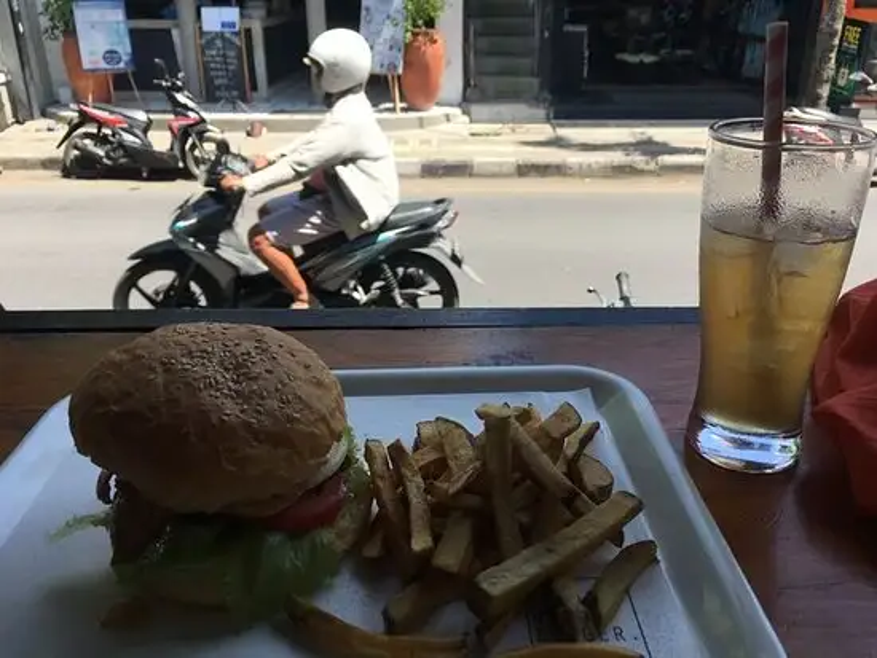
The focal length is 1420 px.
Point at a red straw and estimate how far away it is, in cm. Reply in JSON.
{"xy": [774, 113], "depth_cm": 60.4}
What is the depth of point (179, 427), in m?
0.563
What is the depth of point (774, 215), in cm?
61.7
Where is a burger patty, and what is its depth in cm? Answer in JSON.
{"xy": [155, 517], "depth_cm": 58.3}
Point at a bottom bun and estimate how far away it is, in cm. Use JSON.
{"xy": [214, 588], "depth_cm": 56.0}
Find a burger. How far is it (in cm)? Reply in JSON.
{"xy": [222, 467], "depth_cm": 56.1}
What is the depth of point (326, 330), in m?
0.793
